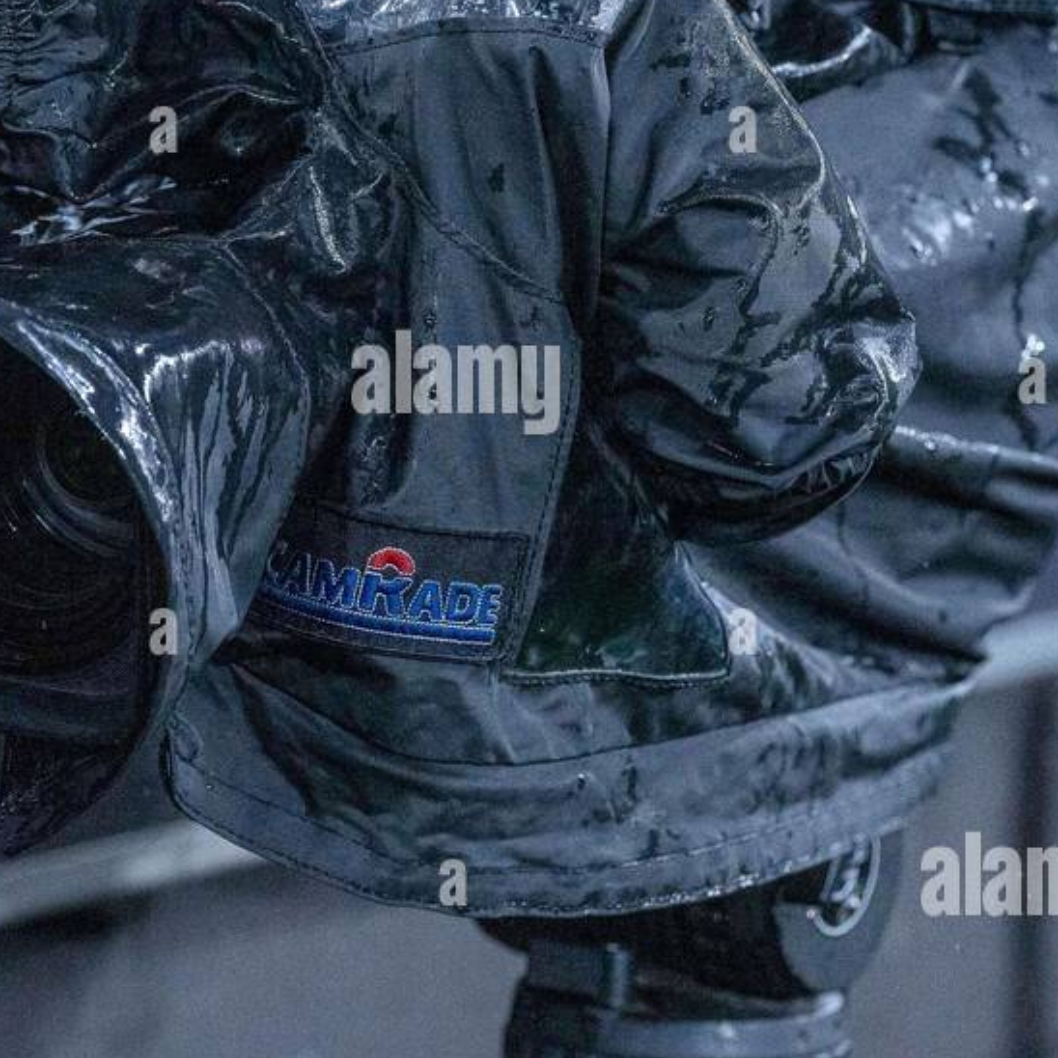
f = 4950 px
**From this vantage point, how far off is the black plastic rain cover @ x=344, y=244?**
approximately 155.5 cm

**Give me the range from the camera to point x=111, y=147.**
approximately 156.6 cm

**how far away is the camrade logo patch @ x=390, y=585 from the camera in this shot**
approximately 158.2 cm

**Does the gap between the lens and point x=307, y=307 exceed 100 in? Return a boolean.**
false

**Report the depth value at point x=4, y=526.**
approximately 159.1 cm

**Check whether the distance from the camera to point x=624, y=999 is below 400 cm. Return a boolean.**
true

